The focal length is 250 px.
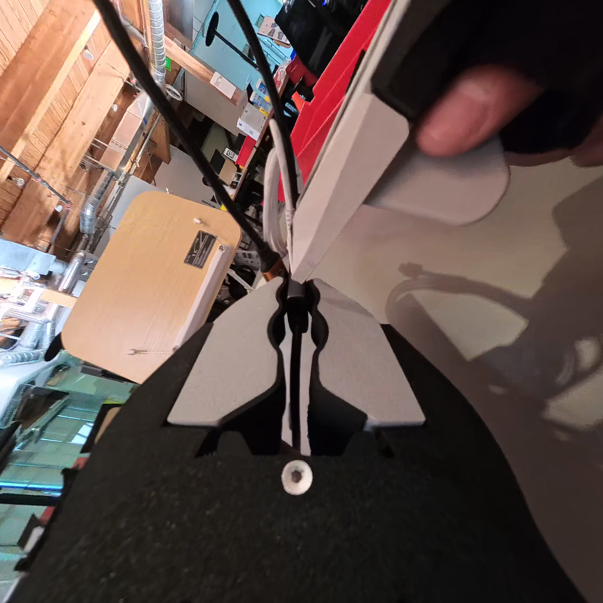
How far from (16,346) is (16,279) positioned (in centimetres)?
147.5

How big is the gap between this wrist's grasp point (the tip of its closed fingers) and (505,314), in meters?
0.120

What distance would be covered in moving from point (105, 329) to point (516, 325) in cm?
56.1

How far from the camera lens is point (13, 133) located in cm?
291.7

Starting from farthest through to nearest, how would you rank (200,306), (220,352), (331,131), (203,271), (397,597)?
(203,271)
(200,306)
(331,131)
(220,352)
(397,597)

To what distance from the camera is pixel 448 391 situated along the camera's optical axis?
70mm

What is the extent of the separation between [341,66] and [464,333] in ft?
1.515

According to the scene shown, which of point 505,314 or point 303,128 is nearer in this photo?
point 505,314

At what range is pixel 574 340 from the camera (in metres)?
0.117

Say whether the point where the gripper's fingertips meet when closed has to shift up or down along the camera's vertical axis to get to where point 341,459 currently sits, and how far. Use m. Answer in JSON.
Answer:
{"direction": "down", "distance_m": 0.042}

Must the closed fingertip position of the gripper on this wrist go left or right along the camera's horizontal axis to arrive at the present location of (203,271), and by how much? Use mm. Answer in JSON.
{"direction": "left", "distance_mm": 178}

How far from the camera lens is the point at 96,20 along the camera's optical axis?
10.759ft

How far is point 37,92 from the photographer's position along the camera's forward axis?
2999 millimetres

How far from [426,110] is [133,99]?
711.0cm

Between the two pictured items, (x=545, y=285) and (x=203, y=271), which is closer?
(x=545, y=285)

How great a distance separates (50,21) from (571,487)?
5.468 metres

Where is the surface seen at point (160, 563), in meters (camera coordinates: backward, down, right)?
(-0.039, 0.041, -0.022)

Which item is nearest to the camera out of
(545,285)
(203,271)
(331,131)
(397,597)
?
(397,597)

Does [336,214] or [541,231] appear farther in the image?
[541,231]

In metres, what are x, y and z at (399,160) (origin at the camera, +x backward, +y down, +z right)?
(-0.077, -0.043, 0.030)

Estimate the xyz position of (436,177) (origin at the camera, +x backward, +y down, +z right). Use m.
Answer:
(-0.080, -0.039, 0.043)

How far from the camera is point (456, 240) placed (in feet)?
0.636

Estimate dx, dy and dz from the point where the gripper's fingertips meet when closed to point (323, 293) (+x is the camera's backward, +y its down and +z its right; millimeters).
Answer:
(30, 6, 11)

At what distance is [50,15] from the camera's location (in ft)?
9.922

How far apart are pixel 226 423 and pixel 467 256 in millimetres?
192

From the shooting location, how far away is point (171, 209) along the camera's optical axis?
0.494 m

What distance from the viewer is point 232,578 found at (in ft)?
0.125
